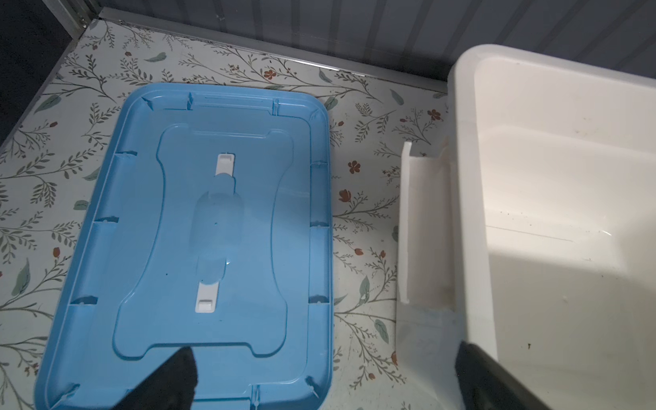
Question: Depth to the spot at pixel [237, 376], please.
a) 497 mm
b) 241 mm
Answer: b

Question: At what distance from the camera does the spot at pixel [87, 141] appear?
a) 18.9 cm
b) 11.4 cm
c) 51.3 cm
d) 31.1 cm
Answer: d

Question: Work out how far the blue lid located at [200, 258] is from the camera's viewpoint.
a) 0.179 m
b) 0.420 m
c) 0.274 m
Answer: c

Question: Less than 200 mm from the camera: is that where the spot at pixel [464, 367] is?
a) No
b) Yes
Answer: b

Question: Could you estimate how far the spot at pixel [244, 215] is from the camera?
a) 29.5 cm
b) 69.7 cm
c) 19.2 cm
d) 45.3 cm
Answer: a

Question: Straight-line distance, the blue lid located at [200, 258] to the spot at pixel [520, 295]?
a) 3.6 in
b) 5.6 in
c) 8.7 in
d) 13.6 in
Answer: d

